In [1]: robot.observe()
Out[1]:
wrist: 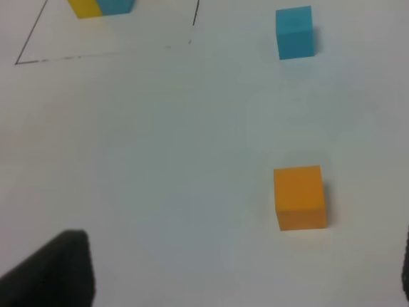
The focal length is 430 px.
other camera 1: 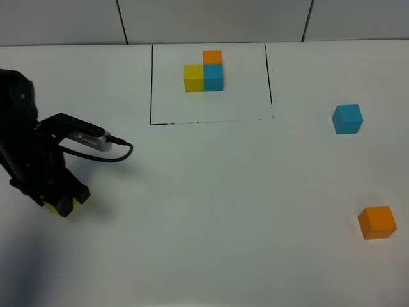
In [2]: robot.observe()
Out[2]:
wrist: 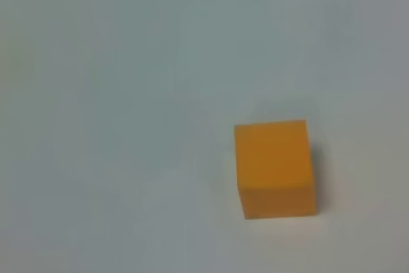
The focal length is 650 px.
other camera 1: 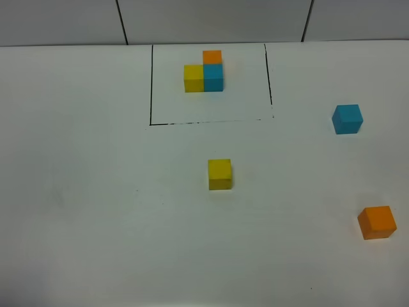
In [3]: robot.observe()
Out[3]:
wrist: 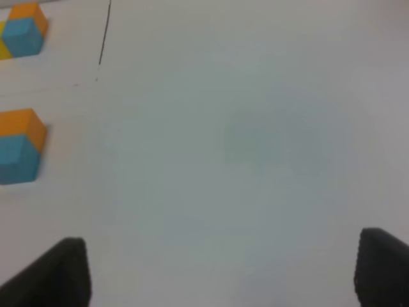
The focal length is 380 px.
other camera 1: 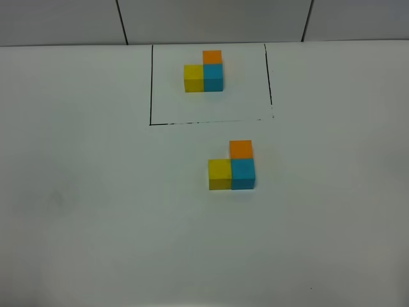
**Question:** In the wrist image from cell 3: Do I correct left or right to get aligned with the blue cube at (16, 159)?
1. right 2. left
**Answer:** 2

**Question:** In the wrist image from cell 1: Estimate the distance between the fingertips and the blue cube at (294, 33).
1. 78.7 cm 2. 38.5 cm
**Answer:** 2

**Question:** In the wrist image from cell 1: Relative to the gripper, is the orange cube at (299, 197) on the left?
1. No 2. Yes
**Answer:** 1

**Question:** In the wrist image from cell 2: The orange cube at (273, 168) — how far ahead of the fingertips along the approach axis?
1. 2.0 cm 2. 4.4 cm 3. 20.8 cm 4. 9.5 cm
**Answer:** 3

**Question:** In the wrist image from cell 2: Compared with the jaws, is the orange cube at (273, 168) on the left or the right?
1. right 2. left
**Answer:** 1

